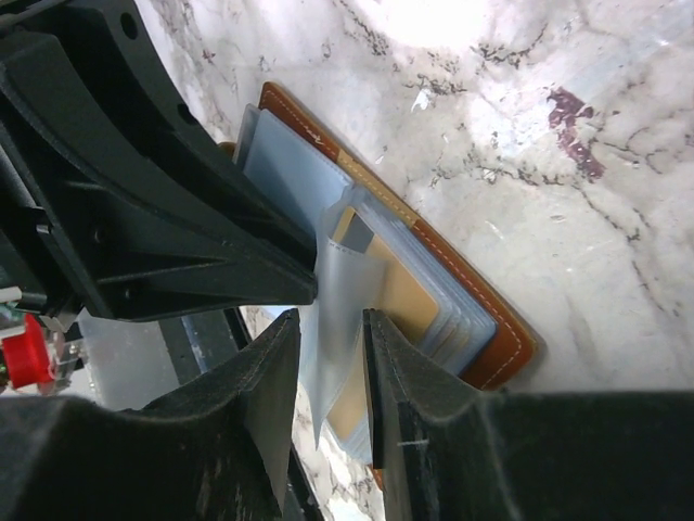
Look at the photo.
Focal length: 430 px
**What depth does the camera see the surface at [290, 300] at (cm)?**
The depth is 17.2 centimeters.

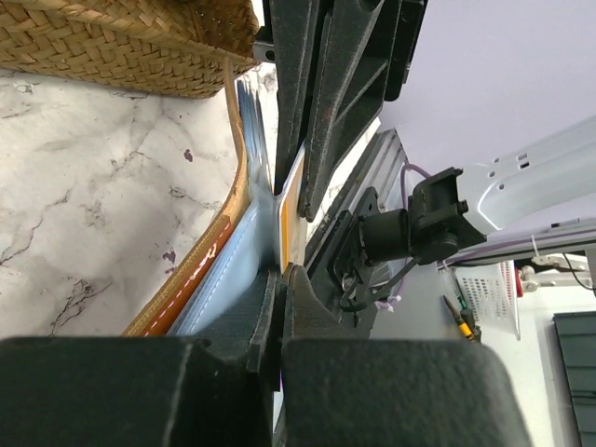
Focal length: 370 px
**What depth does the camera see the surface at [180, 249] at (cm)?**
The depth is 25.0 centimeters.

